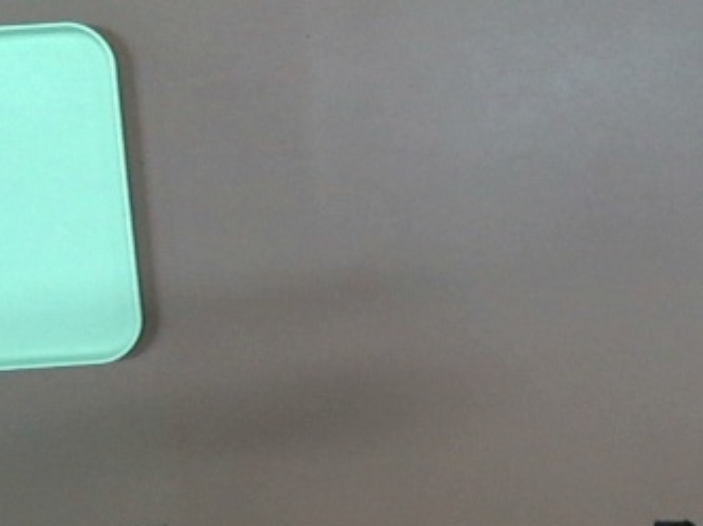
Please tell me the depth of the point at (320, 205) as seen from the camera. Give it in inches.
25.8 in
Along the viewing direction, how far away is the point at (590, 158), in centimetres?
62.5 cm
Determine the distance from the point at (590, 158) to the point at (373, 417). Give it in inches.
10.7 in
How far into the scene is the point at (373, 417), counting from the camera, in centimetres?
67.2 cm
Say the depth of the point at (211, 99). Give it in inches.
25.7 in
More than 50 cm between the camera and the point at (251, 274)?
Yes
